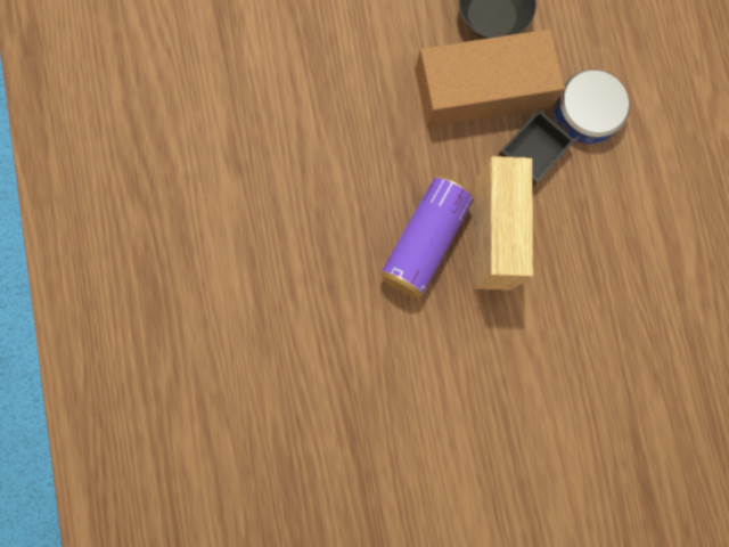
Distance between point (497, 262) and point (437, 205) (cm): 10.2 cm
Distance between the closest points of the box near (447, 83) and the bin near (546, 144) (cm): 0.8 cm
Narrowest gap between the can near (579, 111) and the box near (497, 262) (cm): 9.2 cm
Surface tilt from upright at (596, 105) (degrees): 90 degrees
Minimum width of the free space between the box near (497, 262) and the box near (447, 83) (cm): 7.7 cm
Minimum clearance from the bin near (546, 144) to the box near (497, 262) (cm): 1.3 cm
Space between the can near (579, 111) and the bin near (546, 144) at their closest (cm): 0.8 cm
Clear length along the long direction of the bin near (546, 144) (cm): 6.3 cm
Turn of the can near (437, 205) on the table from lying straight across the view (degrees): 61 degrees
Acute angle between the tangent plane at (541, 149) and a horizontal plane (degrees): 0 degrees
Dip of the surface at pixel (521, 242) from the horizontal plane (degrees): 0 degrees
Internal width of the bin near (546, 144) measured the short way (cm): 5.0 cm
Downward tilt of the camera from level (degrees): 80 degrees
